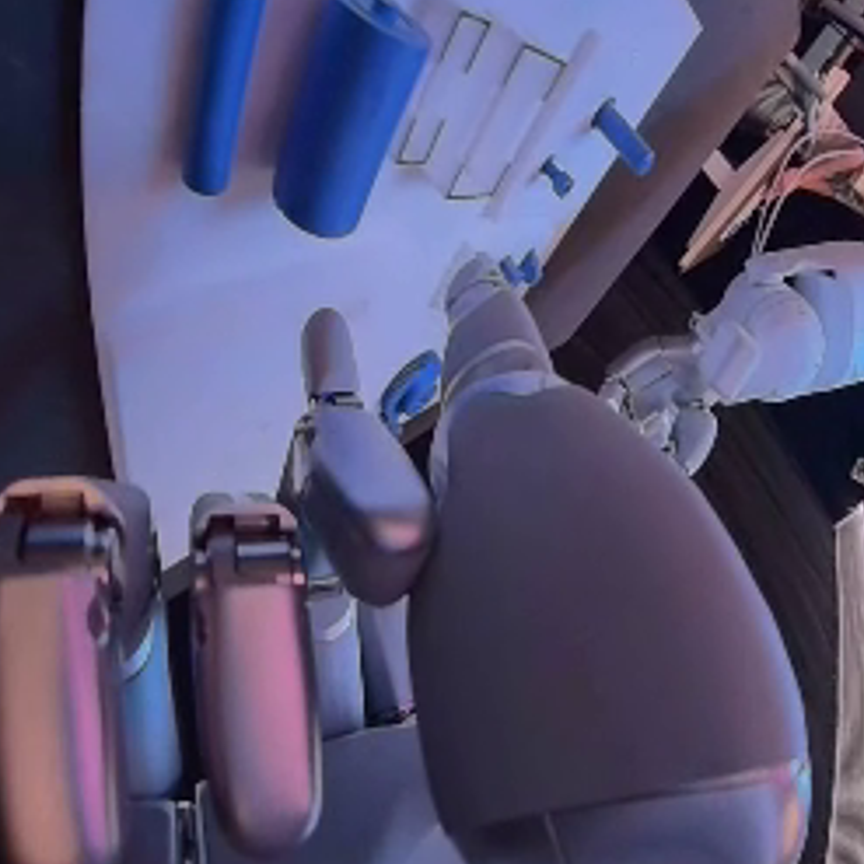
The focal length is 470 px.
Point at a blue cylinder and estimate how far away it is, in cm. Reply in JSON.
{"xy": [369, 54], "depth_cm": 11.1}
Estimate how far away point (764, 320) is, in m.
0.365
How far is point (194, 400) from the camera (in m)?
0.211
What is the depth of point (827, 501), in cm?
222.3
